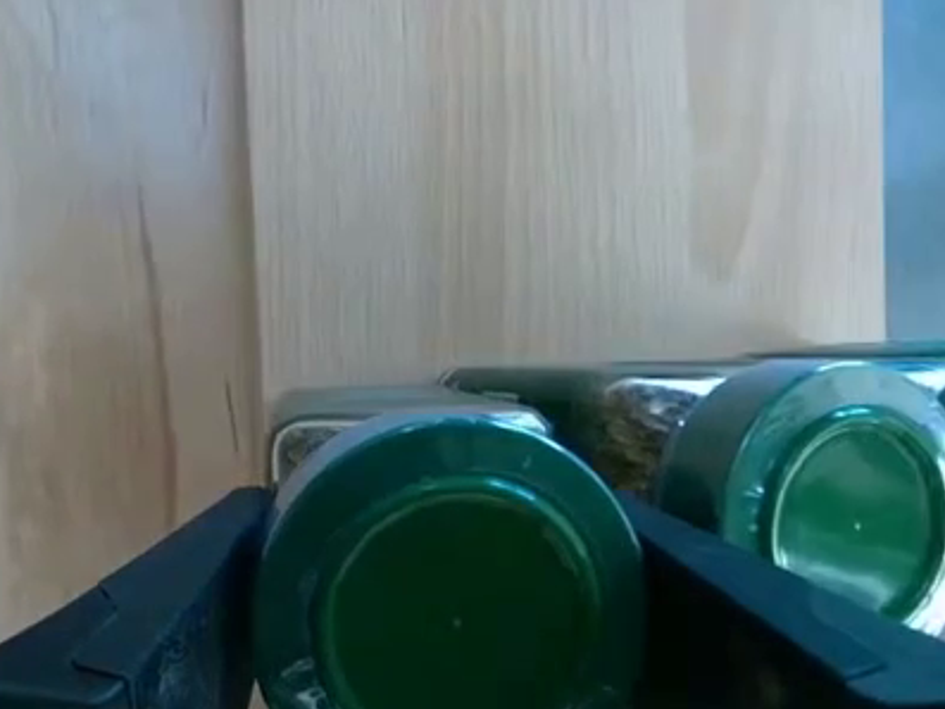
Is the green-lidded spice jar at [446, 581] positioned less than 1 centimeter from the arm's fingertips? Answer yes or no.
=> No
